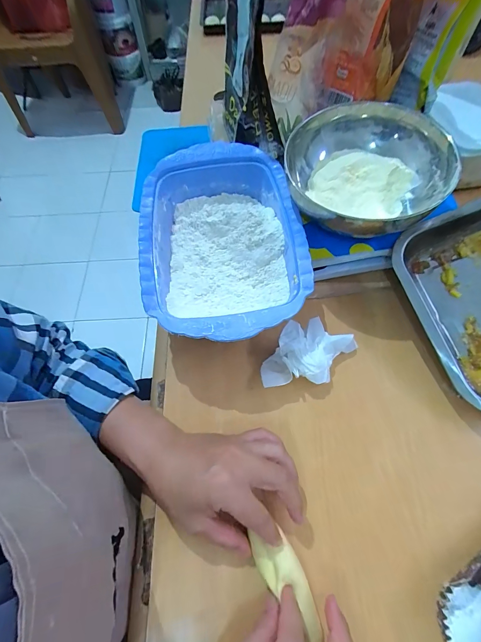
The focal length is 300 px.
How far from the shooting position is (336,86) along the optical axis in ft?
1.32

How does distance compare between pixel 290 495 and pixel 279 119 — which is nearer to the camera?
pixel 290 495

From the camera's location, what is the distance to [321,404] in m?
0.31

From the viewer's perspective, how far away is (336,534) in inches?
10.42

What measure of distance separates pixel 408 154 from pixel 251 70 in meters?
0.20

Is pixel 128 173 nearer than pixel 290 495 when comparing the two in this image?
No

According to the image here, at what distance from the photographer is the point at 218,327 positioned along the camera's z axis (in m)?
0.28

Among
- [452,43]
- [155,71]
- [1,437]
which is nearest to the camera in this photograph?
[1,437]

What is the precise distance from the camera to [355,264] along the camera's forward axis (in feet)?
1.16

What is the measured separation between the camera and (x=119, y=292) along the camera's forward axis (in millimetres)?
1651

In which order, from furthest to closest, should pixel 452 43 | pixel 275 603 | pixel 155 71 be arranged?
pixel 155 71 → pixel 452 43 → pixel 275 603

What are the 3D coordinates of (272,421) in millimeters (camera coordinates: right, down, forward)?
(33, 103, 306)

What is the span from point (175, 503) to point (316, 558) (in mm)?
132

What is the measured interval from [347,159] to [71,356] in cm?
39.1

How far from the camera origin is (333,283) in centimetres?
36.3

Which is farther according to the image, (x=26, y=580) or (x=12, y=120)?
(x=12, y=120)

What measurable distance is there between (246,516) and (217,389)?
127mm

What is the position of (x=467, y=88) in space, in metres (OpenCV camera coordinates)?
(0.325, -0.332, 0.427)

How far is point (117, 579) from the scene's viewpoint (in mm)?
220

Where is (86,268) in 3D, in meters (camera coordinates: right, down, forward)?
(-0.771, -0.261, 1.493)

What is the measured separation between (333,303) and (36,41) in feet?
6.28

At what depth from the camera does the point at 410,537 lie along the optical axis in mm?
259
